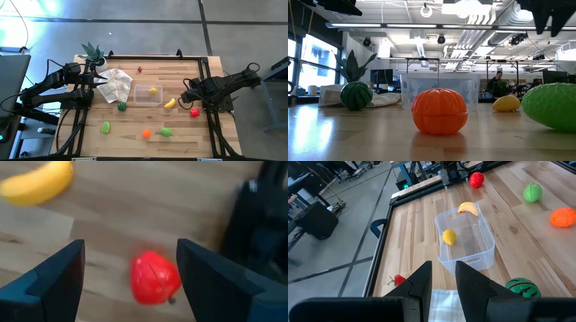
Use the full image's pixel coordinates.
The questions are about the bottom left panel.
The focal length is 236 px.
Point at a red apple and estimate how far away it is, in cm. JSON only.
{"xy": [154, 278], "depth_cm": 25.4}
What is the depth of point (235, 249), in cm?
27.1
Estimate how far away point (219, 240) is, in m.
0.29
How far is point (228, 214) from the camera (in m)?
0.29
